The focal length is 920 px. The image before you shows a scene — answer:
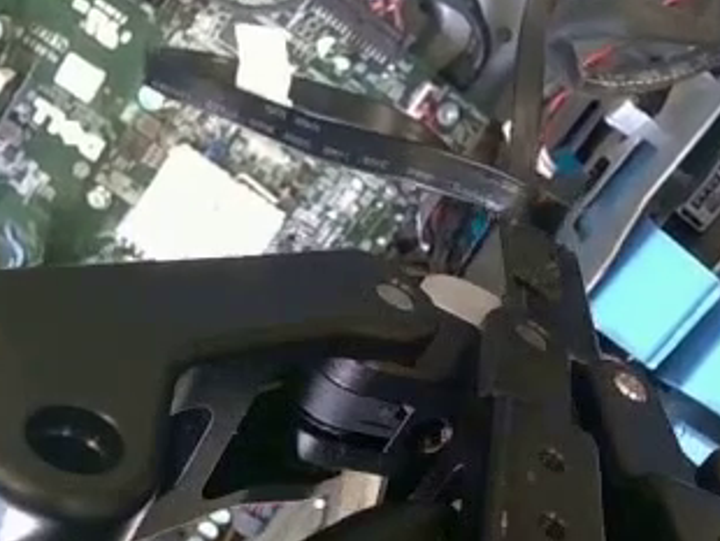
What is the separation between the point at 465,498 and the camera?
0.089 metres

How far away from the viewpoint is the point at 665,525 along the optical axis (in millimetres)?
89

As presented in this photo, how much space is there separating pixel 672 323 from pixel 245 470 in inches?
4.86

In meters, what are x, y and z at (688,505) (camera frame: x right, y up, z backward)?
(0.034, -0.025, -0.091)

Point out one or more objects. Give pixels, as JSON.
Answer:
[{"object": "thin black wire", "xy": [535, 54]}]

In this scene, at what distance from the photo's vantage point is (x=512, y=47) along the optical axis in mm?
325

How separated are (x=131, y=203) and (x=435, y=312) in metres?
0.244

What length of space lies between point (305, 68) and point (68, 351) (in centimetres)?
25.2

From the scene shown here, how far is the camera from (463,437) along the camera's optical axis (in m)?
0.101

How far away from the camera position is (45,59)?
0.329 m

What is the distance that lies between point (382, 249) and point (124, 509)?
10.66 inches

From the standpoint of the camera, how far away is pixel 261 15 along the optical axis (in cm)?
31.9

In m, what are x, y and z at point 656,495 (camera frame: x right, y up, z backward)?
(0.031, -0.024, -0.093)

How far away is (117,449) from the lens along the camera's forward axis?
0.076 metres

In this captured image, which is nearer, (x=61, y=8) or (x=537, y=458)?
(x=537, y=458)

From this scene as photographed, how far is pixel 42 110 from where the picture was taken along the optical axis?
33.5 centimetres

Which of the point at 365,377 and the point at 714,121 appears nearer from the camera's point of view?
the point at 365,377

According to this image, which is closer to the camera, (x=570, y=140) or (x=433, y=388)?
(x=433, y=388)
